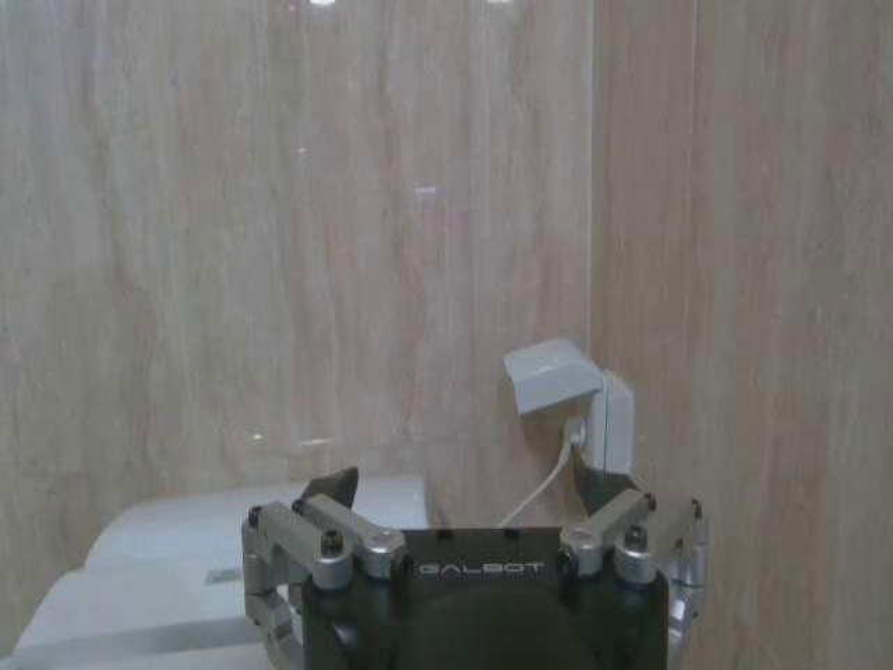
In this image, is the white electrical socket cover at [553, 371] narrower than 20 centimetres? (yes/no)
Yes

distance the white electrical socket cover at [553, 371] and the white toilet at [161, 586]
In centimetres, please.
The actual distance between the white electrical socket cover at [553, 371] and the white toilet at [161, 586] is close to 46.9 centimetres.

